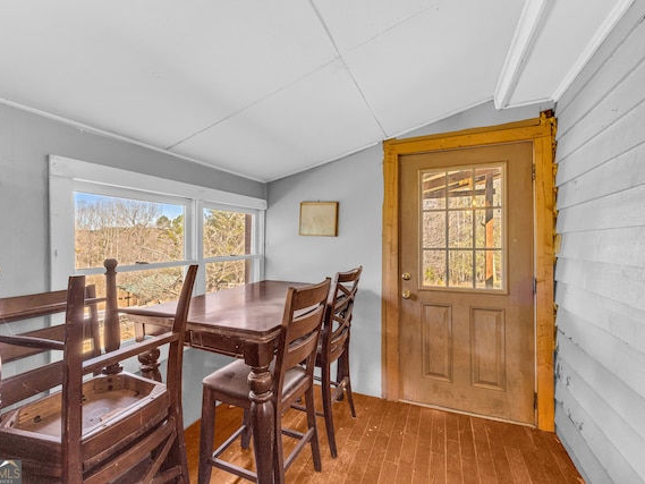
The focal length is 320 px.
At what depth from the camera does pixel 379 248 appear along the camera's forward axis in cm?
259

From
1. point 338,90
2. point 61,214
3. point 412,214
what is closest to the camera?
point 61,214

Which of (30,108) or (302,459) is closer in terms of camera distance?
(30,108)

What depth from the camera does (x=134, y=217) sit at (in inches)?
74.4

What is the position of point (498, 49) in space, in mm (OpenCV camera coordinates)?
(894, -985, 1666)

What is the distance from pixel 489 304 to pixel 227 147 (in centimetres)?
214

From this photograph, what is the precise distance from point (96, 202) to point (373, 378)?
2287 millimetres

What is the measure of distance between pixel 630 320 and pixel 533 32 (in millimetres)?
1294

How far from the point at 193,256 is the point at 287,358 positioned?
127cm

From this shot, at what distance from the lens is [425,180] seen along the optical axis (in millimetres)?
2500

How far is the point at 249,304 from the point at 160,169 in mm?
1011

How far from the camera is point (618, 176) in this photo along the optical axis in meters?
1.42

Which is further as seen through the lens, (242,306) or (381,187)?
(381,187)

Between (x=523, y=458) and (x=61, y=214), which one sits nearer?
(x=61, y=214)

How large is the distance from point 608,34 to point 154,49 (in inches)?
77.6

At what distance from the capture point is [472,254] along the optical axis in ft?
7.82

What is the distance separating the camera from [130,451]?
37.6 inches

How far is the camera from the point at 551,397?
2.16m

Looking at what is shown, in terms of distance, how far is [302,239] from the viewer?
2.89m

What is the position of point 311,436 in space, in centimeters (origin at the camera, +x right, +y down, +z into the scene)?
(-6, 99, 162)

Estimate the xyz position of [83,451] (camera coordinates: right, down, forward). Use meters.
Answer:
(-0.64, 0.56, 0.83)

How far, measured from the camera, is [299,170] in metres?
2.88

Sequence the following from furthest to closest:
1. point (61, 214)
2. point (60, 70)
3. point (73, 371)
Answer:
point (61, 214), point (60, 70), point (73, 371)
